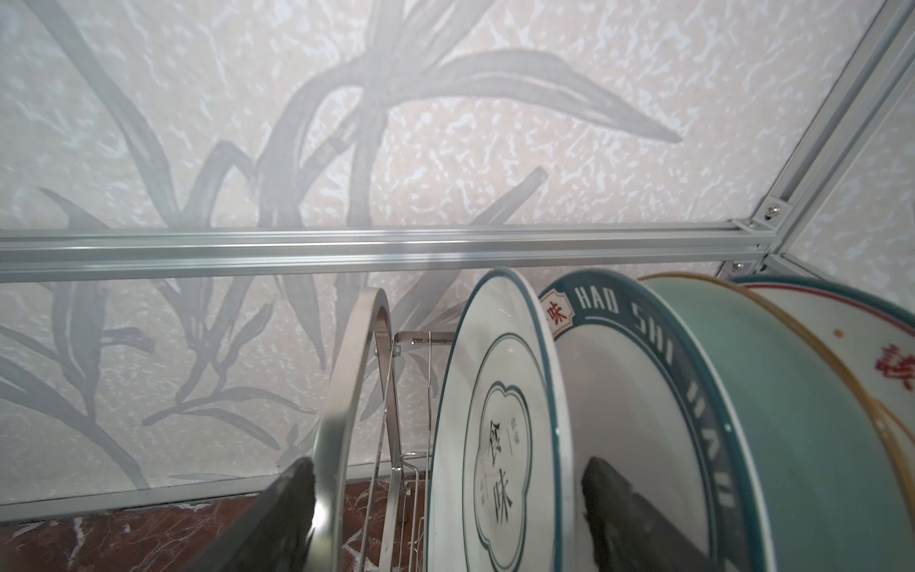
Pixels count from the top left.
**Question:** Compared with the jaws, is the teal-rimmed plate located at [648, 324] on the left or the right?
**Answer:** Pretty sure it's right.

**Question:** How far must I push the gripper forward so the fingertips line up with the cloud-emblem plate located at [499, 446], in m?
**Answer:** Close to 0.056 m.

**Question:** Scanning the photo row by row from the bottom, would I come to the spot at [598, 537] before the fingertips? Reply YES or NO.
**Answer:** YES.

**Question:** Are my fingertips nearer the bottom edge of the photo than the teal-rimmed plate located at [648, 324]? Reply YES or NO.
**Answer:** YES.

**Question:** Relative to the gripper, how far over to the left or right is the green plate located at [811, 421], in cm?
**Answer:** That's 12.2 cm to the right.

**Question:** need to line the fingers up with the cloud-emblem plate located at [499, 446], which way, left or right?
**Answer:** Looks like right.

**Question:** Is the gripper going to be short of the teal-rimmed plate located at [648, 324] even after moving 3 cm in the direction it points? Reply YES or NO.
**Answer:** YES

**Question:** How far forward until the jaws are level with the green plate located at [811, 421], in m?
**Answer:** Around 0.014 m forward.

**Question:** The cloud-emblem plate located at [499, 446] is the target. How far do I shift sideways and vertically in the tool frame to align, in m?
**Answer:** It's 0.031 m to the right and 0.060 m down.

